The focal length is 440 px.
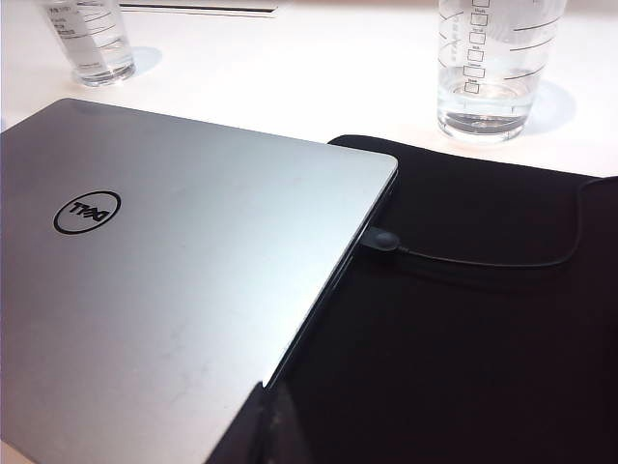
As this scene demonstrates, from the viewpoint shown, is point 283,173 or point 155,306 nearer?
point 155,306

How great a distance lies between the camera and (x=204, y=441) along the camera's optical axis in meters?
0.163

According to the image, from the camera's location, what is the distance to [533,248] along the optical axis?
0.779 ft

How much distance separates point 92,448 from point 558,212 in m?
0.260

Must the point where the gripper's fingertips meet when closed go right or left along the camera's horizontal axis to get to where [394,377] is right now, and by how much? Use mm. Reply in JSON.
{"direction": "right", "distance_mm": 44}

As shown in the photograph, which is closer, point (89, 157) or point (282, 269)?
point (282, 269)

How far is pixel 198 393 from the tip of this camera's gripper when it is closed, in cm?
9.4

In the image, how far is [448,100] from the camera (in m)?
0.322

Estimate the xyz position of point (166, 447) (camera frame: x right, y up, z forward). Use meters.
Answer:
(-0.055, -0.080, 0.163)

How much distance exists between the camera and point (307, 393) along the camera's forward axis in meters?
0.190

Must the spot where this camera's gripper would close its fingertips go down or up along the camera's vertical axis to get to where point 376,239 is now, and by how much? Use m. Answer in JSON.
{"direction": "up", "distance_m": 0.032}

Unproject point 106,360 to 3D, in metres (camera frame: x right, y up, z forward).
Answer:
(-0.090, -0.056, 0.192)

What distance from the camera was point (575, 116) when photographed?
0.343 m

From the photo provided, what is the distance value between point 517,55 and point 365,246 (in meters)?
0.162

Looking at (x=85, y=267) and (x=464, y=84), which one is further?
(x=464, y=84)

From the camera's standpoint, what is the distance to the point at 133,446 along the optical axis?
0.164m

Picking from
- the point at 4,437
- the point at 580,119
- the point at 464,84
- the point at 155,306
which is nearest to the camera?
the point at 4,437

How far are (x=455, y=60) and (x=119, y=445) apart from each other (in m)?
0.288

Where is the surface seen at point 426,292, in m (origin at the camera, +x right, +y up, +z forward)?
(0.057, -0.031, 0.223)

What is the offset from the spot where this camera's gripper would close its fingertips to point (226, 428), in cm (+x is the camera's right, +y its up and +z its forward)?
(-2.4, -3.7, 7.0)

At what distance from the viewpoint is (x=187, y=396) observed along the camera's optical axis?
176 millimetres

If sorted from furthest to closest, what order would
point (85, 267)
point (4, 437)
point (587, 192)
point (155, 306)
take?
point (587, 192)
point (85, 267)
point (155, 306)
point (4, 437)

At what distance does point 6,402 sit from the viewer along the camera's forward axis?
0.181m

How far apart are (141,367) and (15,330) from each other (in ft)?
0.237

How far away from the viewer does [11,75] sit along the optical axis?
1.716ft

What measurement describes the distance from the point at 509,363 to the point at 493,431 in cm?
3.2

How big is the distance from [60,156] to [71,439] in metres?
0.229
